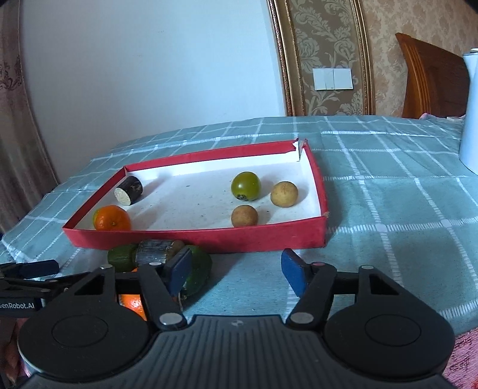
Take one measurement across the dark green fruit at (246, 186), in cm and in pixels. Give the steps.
Physical span ~ 3.4 cm
Endpoints: (231, 186), (260, 186)
Span in pixels = 260 - 231 = 29 px
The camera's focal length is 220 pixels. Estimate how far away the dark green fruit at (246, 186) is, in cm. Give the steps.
Depth = focal length * physical span / span in pixels = 220 * 3.4 / 29 = 25.8 cm
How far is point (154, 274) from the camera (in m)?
0.08
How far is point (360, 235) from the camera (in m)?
0.19
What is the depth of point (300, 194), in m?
0.26
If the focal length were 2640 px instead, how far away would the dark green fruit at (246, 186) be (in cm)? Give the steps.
Depth = focal length * physical span / span in pixels = 2640 * 3.4 / 29 = 309.5 cm
